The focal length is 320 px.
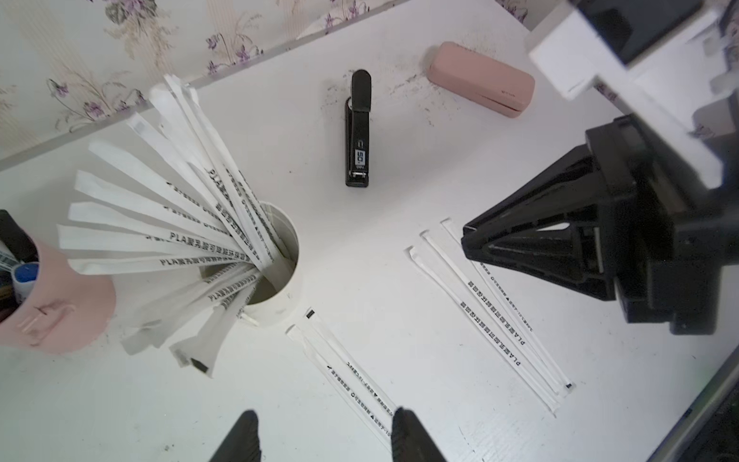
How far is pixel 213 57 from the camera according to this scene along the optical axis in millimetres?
500

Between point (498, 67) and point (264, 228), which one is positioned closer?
point (264, 228)

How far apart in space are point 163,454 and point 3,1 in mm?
476

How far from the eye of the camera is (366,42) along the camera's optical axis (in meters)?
0.578

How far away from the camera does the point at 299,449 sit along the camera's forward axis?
1.042ft

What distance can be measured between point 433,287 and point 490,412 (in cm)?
14.2

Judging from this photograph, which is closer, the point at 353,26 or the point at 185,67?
the point at 185,67

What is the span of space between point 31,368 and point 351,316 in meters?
0.347

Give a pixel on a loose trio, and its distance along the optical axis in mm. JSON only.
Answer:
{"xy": [499, 315], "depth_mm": 418}

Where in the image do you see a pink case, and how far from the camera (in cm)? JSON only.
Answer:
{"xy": [481, 78], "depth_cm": 54.2}

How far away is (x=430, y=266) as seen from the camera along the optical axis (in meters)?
0.427

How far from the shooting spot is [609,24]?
134 mm

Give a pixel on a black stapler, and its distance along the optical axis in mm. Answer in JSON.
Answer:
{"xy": [359, 131], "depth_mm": 438}

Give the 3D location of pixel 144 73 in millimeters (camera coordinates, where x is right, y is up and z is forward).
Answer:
(-333, 217, 446)

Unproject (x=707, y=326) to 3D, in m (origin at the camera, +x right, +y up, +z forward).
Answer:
(0.145, -0.039, 0.155)

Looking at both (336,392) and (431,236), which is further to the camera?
(431,236)

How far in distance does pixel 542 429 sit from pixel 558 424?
0.79 inches

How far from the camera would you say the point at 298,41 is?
1.872 ft

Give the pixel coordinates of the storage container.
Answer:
(292, 259)

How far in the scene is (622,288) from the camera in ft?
0.567

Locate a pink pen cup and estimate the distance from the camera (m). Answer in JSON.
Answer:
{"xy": [55, 309], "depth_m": 0.248}

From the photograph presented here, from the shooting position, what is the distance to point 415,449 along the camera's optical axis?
7.7 cm
